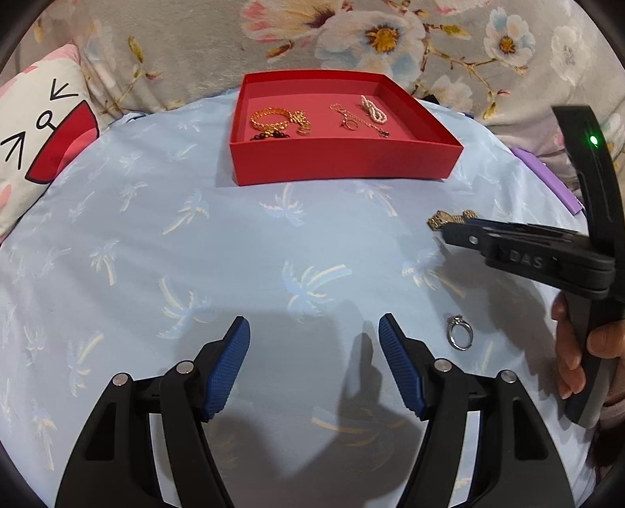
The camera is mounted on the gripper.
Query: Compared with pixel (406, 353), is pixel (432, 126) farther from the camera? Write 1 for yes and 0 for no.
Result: 1
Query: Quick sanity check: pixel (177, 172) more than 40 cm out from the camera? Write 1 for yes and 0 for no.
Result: 0
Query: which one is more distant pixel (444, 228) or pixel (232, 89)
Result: Pixel (232, 89)
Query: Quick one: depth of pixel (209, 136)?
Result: Roughly 28 cm
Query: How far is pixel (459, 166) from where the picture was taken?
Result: Roughly 29 cm
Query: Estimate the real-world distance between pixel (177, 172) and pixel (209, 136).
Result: Roughly 9 cm
